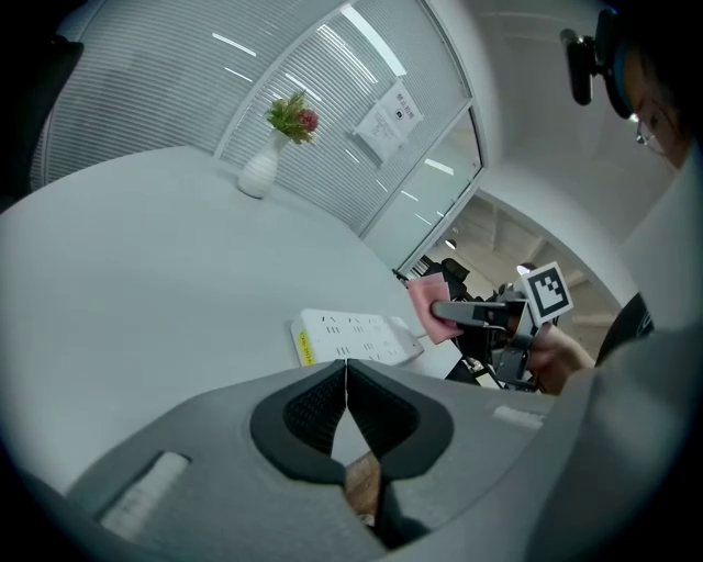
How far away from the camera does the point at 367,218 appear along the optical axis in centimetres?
131.4

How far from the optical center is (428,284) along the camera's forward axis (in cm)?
24.7

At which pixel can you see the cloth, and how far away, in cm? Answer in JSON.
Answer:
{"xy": [425, 308], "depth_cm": 24.1}

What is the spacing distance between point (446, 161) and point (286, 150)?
1612 millimetres

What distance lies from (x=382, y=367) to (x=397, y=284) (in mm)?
603

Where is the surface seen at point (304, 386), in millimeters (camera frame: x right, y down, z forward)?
(-22, 51, 69)

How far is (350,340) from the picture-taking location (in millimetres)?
181

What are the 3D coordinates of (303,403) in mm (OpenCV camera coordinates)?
(-21, 55, 62)

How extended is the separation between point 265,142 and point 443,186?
5.912 feet

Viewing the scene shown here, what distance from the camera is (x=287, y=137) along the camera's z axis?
0.373 metres

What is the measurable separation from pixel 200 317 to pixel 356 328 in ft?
0.554

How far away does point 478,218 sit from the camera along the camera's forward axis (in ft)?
11.167

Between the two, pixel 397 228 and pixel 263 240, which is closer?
pixel 263 240

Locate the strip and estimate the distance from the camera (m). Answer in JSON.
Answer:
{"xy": [353, 336], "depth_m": 0.189}

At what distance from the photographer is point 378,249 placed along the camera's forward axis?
1.789m

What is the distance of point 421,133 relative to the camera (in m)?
0.973

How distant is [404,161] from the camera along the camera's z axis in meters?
1.098

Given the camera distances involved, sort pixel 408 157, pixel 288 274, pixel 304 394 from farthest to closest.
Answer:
pixel 408 157
pixel 288 274
pixel 304 394

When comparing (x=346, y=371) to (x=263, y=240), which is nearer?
(x=346, y=371)
